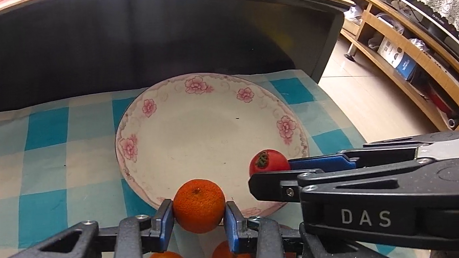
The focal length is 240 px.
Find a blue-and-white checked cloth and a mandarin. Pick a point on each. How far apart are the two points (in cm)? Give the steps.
Blue-and-white checked cloth: pixel (22, 175), depth ≈ 20.7 cm
Mandarin: pixel (199, 201), depth ≈ 13.6 cm
Offset in the image plane ≈ 18.5 cm
Depth offset = 20.7 − 13.6 = 7.1 cm
Total distance = √(offset in the image plane² + depth offset²) = √(18.5² + 7.1²) = 19.8 cm
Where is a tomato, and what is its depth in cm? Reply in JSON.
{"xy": [268, 160], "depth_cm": 15.8}
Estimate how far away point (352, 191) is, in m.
0.073
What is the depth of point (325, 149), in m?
0.264
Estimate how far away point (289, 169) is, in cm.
16.0
